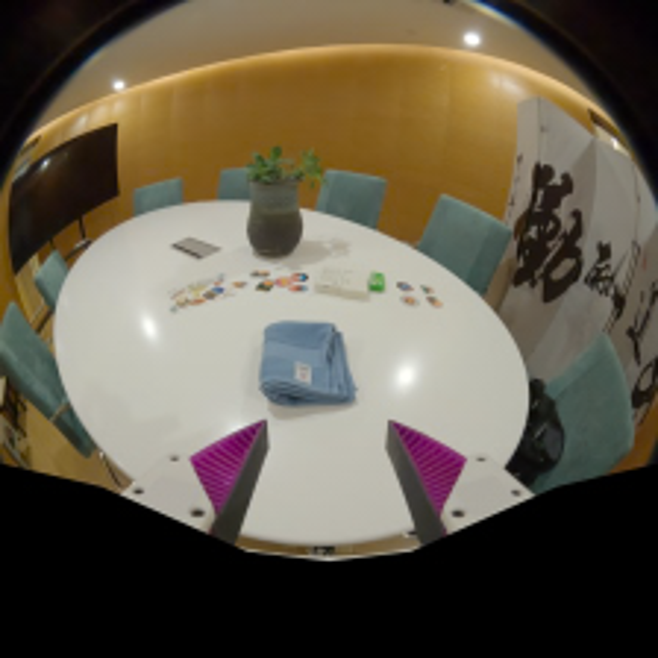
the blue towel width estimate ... 0.160 meters
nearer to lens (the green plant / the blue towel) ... the blue towel
